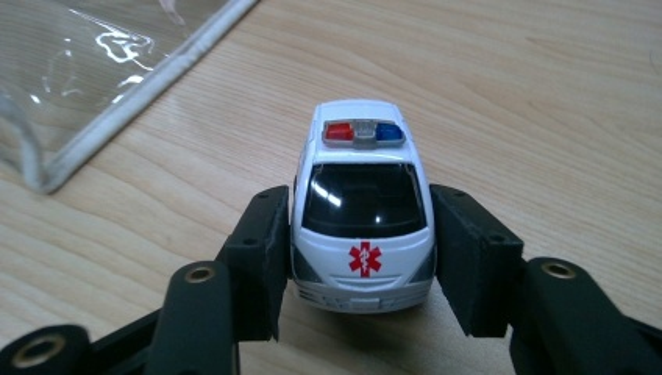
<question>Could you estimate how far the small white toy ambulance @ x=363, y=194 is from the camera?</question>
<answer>0.08 m</answer>
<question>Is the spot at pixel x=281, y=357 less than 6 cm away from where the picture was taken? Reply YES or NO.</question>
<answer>NO</answer>
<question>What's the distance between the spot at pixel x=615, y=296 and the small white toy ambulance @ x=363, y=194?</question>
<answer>0.10 m</answer>
